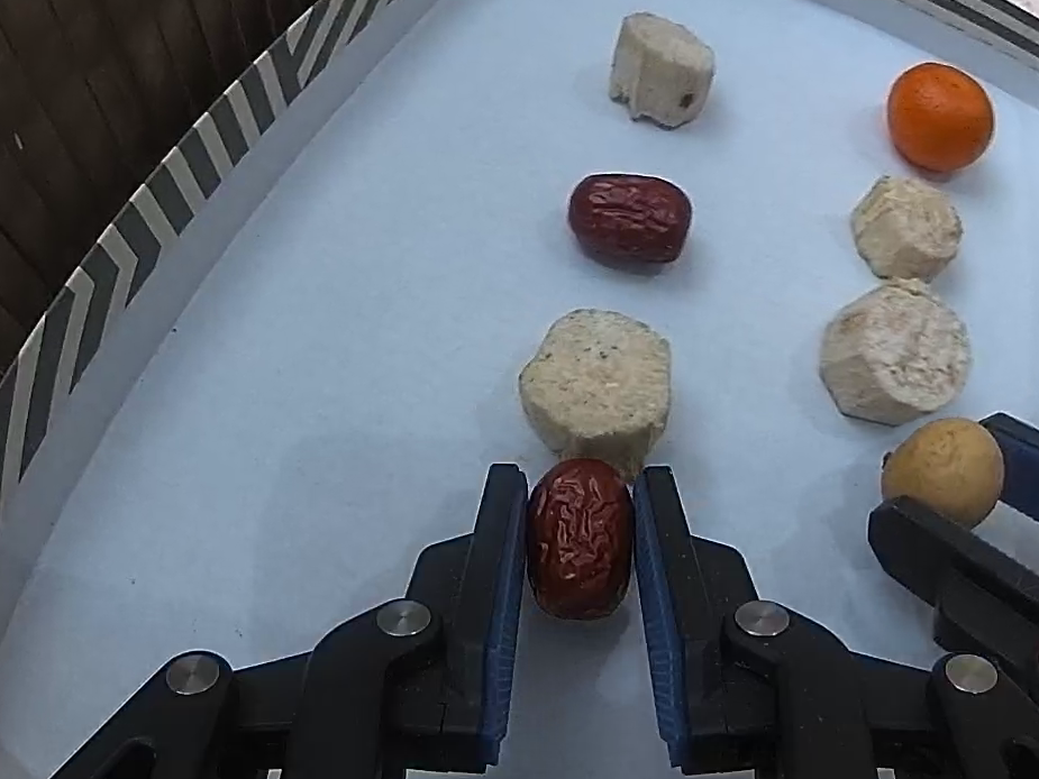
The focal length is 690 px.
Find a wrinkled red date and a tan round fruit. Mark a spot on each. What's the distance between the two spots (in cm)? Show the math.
Wrinkled red date: pixel (581, 512), depth: about 11.3 cm
Tan round fruit: pixel (949, 466), depth: about 11.3 cm
Gap across the image: about 6.9 cm
Depth gap = 11.3 - 11.3 = 0.0 cm
Total distance = sqrt(gap across the image^2 + depth gap^2) = sqrt(6.9^2 + 0.0^2) = 6.9 cm
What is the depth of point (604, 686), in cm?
11.8
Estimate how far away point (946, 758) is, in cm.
5.7
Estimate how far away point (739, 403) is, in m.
0.15
